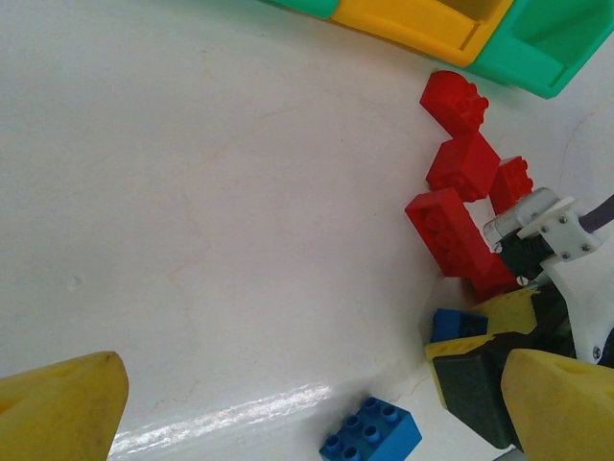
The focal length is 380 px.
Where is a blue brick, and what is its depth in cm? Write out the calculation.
Pixel: (451, 324)
Edges: (433, 326), (486, 326)
Span in the image = 486 - 433 = 53 px
Physical span ~ 3.7 cm
Depth = focal length * physical span / span in the image = 380 * 3.7 / 53 = 26.5 cm
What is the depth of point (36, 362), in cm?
15.1
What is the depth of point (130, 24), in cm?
18.1
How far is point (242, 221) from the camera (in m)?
0.20
